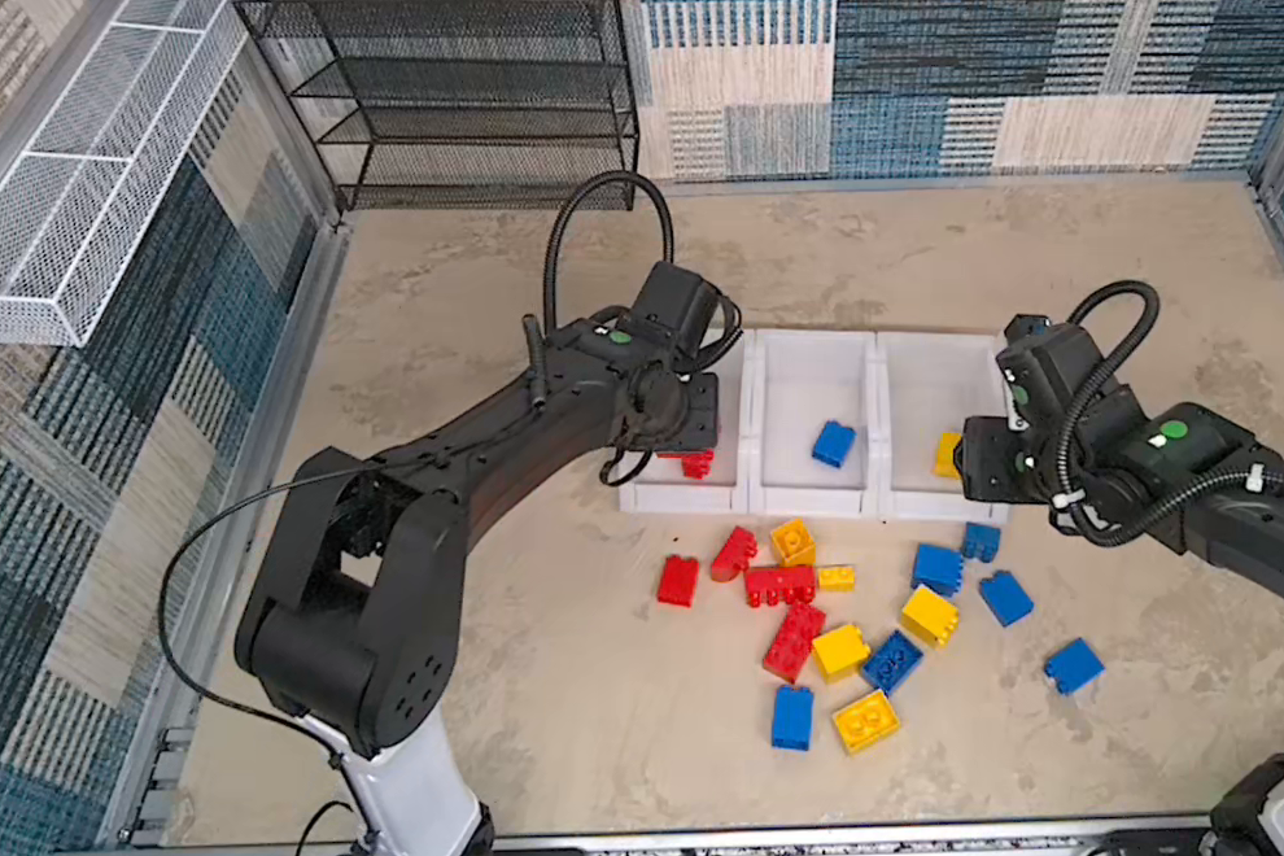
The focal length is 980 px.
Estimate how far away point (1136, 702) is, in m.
0.84
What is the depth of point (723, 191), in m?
1.26
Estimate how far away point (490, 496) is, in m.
0.54
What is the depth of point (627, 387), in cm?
65.3
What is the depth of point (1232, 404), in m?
1.03
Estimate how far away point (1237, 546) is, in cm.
55.4
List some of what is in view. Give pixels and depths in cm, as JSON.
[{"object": "blue lego in bin", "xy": [834, 441], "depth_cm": 99.7}, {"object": "blue lego brick", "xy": [979, 542], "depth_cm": 90.7}, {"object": "long red flat lego", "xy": [798, 582], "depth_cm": 88.0}, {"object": "yellow lego brick studs", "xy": [795, 546], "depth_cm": 89.4}, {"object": "yellow lego brick", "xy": [927, 612], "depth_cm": 86.6}, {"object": "blue lego brick", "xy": [895, 656], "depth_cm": 85.3}]
